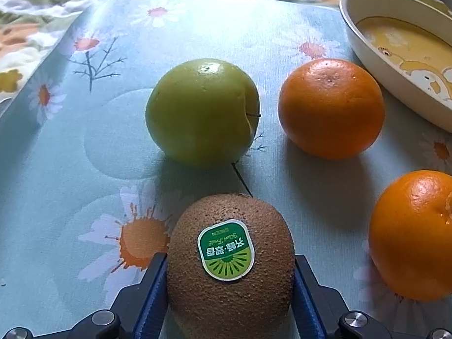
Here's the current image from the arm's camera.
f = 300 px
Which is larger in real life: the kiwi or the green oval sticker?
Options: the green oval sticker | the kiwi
the kiwi

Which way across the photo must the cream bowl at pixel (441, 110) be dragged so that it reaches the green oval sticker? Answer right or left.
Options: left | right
left

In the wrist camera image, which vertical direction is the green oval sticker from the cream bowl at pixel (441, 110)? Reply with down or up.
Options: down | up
down

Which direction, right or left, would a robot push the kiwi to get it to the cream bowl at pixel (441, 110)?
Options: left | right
right

